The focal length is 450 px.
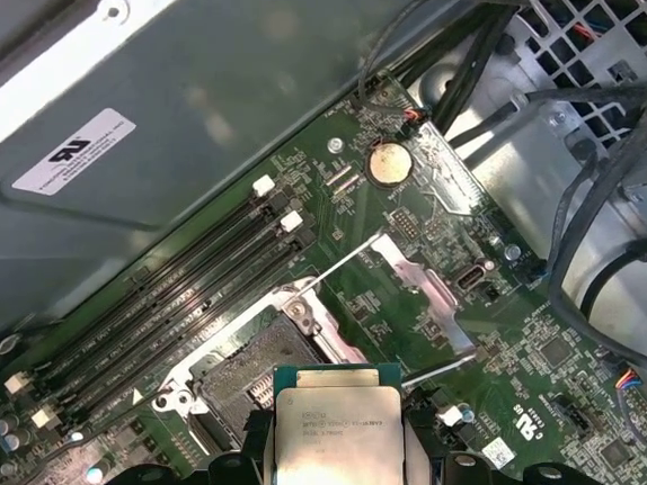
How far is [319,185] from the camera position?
221 mm

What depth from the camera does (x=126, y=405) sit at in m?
0.217

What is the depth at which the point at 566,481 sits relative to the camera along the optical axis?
0.336 ft

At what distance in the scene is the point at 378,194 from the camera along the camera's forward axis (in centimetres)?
22.1

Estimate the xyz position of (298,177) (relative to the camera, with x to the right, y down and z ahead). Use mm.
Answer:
(-13, -32, 221)

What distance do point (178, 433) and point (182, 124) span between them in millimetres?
156

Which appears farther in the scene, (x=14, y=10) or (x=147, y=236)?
(x=147, y=236)

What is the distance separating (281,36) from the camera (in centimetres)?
13.1

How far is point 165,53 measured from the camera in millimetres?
99

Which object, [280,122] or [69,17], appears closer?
[69,17]

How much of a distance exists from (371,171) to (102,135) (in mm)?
131

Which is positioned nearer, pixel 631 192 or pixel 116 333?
pixel 631 192

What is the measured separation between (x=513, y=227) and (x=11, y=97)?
204mm

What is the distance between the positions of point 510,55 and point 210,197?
17.4 centimetres

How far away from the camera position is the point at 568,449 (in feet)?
0.716

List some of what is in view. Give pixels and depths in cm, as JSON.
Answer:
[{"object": "cpu cover", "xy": [416, 283], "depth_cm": 21.9}, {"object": "green motherboard", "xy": [406, 222], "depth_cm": 22.1}]

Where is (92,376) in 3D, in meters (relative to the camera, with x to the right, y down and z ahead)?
(-0.115, 0.067, 0.216)

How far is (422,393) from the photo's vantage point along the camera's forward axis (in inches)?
8.38
